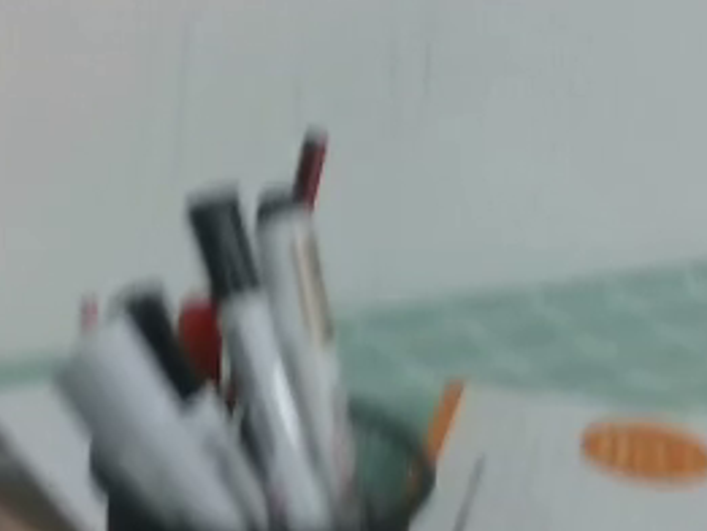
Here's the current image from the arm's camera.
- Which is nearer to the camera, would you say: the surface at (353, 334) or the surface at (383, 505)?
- That would be the surface at (383, 505).
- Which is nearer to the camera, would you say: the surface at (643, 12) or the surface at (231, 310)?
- That would be the surface at (231, 310).
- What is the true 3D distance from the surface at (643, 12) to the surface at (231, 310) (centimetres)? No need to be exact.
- Roughly 43 centimetres.
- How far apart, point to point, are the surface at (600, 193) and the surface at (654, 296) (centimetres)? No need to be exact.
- That's roughly 6 centimetres.
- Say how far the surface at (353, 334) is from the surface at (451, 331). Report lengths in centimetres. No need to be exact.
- Roughly 5 centimetres in a straight line.
